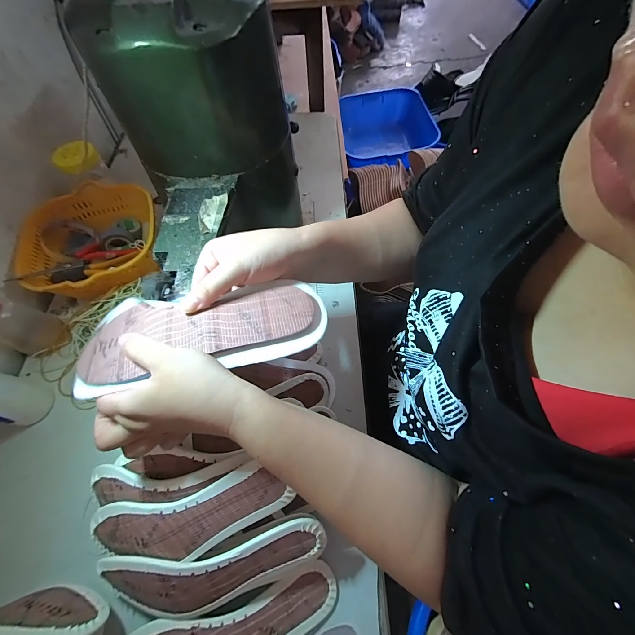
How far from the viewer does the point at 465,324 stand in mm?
202

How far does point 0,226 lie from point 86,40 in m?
0.339

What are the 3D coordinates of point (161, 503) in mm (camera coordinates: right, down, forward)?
(-144, 172, 270)

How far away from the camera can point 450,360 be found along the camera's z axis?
208mm

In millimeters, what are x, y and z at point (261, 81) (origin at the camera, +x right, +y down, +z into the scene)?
(-61, -256, 315)

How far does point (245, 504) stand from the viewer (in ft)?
0.885

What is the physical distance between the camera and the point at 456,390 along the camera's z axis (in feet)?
0.667

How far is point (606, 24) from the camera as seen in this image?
154 millimetres

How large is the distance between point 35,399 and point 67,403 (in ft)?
0.136

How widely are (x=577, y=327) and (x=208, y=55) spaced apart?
36.6 cm

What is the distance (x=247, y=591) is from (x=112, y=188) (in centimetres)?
62.3

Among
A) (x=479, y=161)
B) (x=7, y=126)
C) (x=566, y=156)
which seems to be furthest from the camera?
(x=7, y=126)

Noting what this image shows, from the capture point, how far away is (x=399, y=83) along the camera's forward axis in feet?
6.633

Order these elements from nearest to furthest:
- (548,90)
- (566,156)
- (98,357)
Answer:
(566,156)
(548,90)
(98,357)

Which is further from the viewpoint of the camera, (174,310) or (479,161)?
(174,310)

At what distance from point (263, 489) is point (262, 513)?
24 mm

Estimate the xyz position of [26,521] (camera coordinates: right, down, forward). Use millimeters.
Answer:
(-345, 242, 346)

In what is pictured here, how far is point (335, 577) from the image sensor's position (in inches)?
12.65

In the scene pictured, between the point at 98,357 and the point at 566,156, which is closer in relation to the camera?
the point at 566,156

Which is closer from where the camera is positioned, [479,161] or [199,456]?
[479,161]

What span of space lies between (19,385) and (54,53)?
0.622 m

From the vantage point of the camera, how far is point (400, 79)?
2.022 meters

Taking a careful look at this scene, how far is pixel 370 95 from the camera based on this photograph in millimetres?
1684
